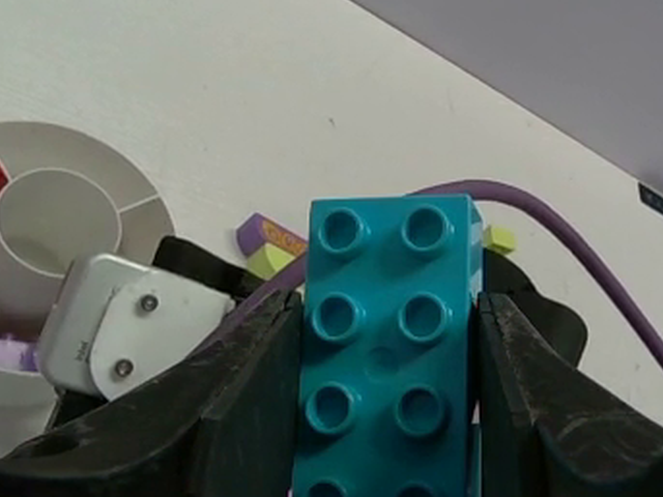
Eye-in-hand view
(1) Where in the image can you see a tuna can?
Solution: no tuna can visible
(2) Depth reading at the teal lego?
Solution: about 13.4 cm
